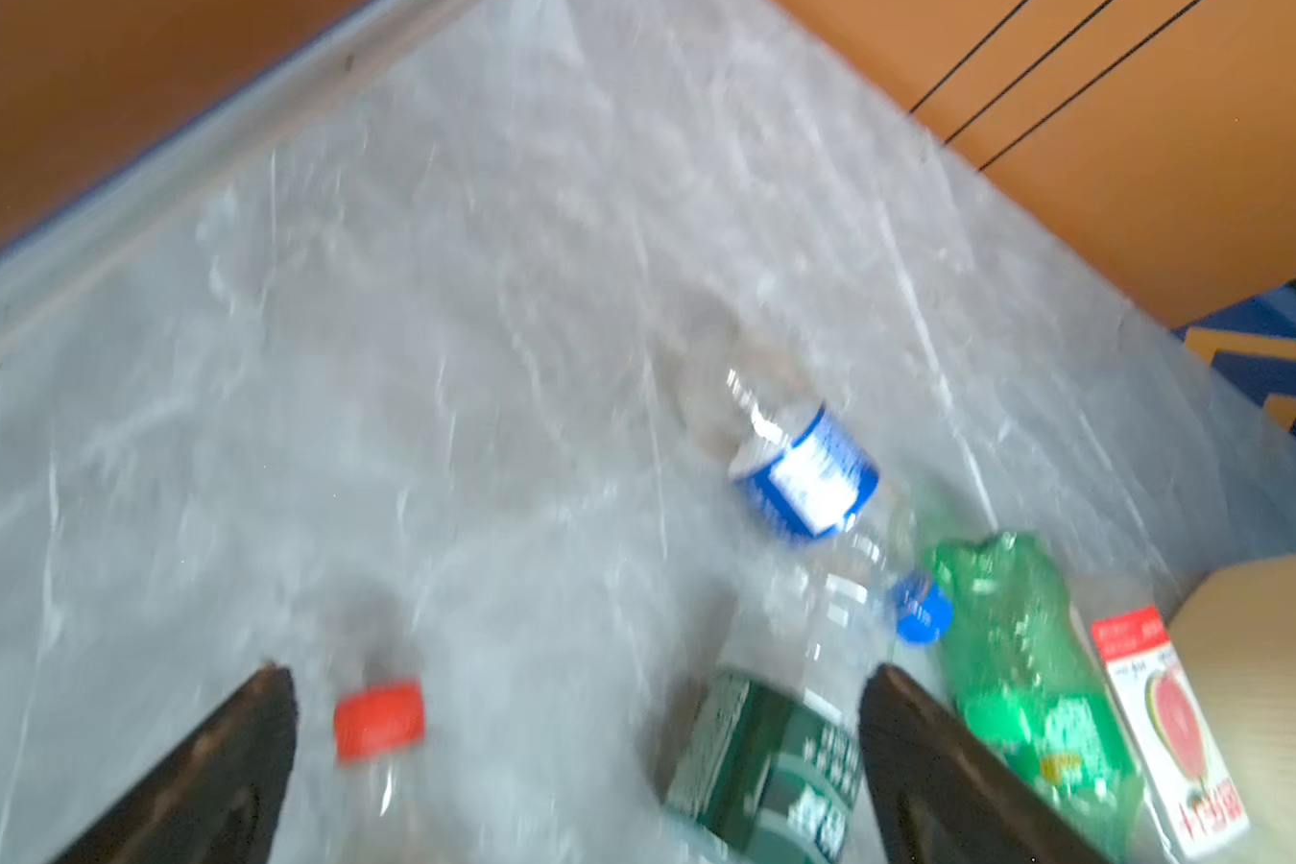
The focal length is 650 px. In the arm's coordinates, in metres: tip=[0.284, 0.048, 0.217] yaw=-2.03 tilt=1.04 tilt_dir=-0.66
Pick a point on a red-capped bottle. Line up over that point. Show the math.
Red-capped bottle: pixel (379, 725)
Spot straight below the gripper: (422, 734)
Error right in the image ≈ -0.015 m
Error up in the image ≈ 0.003 m
Image right, in the arm's axes = (cos(yaw), sin(yaw)) = (cos(-2.03), sin(-2.03)) = (-0.443, -0.896)
Image up, in the arm's axes = (-sin(yaw), cos(yaw)) = (0.896, -0.443)
Move = error right × image right + error up × image up = -0.015 × (-0.443, -0.896) + 0.003 × (0.896, -0.443) = (0.009, 0.012) m
Target = tip + move = (0.284, 0.048) + (0.009, 0.012) = (0.293, 0.060) m
Length of the move = √(0.009² + 0.012²) = 0.015 m
Lined up to begin with (within 0.02 m)? 0.015 < 0.02, so yes
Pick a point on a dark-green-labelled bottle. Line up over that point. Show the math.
Dark-green-labelled bottle: pixel (768, 778)
Spot straight below the gripper: (422, 734)
Error right in the image ≈ 0.121 m
Error up in the image ≈ -0.013 m
Image right, in the arm's axes = (cos(yaw), sin(yaw)) = (cos(-2.03), sin(-2.03)) = (-0.443, -0.896)
Image up, in the arm's axes = (-sin(yaw), cos(yaw)) = (0.896, -0.443)
Move = error right × image right + error up × image up = 0.121 × (-0.443, -0.896) + (-0.013) × (0.896, -0.443) = (-0.065, -0.103) m
Target = tip + move = (0.284, 0.048) + (-0.065, -0.103) = (0.219, -0.055) m
Length of the move = √((-0.065)² + (-0.103)²) = 0.122 m
Lined up to begin with (within 0.02 m)? 0.122 ≥ 0.02, so no
